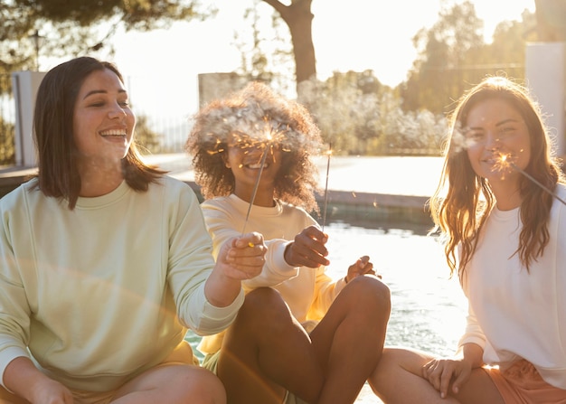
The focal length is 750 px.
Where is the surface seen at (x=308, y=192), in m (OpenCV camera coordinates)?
(0.09, -0.03, 2.72)

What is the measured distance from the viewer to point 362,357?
208 centimetres

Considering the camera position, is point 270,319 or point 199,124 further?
point 199,124

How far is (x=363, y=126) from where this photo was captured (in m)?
12.2

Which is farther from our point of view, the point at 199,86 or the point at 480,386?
the point at 199,86

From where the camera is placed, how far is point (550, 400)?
1.94m

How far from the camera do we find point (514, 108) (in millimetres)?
2053

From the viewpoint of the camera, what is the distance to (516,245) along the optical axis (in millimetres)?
2012

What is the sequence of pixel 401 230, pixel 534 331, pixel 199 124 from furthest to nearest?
pixel 401 230
pixel 199 124
pixel 534 331

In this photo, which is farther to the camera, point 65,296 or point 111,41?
point 111,41

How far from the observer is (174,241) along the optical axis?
6.76ft

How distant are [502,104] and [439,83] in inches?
454

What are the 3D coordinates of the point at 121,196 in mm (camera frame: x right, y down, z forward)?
(-448, -15, 2082)

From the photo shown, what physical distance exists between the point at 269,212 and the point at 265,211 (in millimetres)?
17

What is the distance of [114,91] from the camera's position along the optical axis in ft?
6.70

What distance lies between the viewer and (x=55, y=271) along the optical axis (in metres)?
2.00

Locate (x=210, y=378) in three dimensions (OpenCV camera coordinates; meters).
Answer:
(-0.19, 0.46, 1.94)

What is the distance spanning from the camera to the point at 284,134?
8.45ft

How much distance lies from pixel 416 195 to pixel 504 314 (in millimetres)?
4365

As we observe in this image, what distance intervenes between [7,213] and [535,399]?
4.85ft

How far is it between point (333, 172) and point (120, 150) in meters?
7.31

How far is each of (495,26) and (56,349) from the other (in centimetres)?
2655

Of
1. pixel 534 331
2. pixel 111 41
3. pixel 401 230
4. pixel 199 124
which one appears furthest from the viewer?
pixel 111 41
